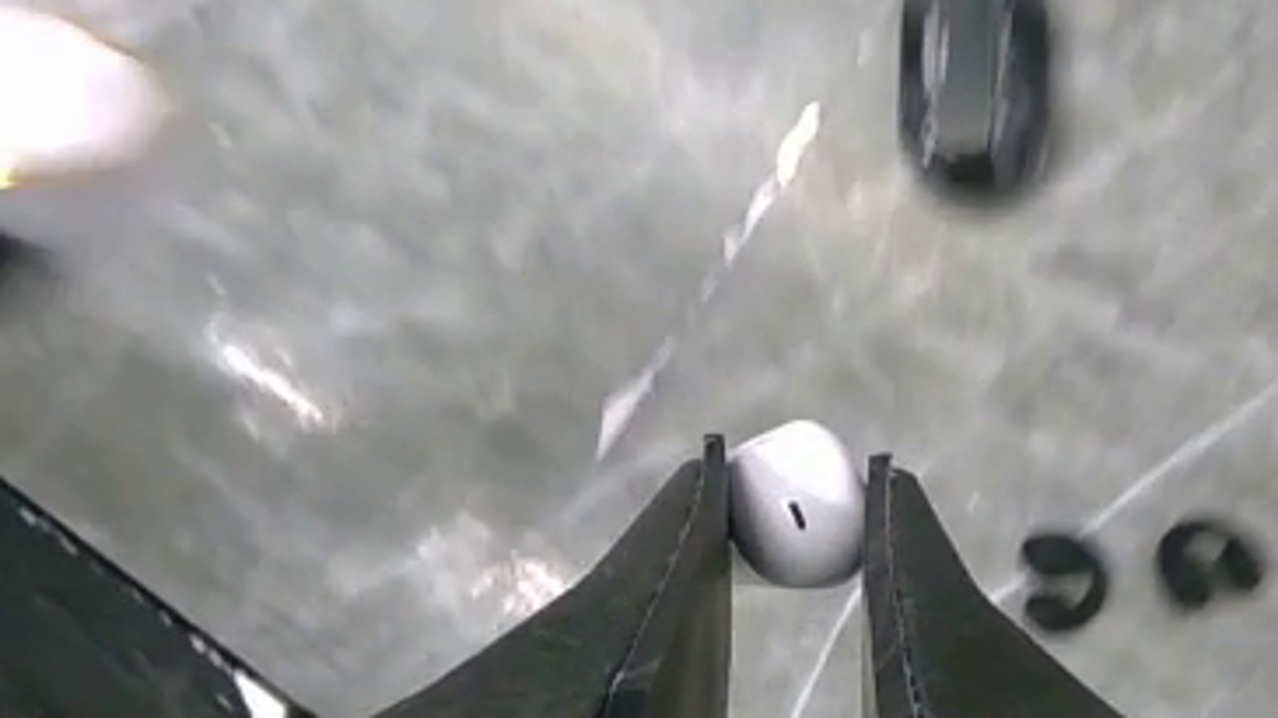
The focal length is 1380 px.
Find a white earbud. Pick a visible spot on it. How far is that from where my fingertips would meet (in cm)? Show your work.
Where the fingertips would meet: pixel (795, 499), depth ≈ 14.9 cm
White earbud: pixel (793, 478), depth ≈ 14.3 cm
Forward = object depth - fingertip depth = 14.3 - 14.9 = -0.6 cm
Right of the fingertips ≈ 0.0 cm
Down from the fingertips ≈ -0.3 cm
Straight-line distance = sqrt(forward^2 + right^2 + down^2) = sqrt((-0.6)^2 + 0.0^2 + (-0.3)^2) = 0.7 cm
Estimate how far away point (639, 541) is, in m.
0.119
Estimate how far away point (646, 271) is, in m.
0.383
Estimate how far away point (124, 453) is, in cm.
39.3
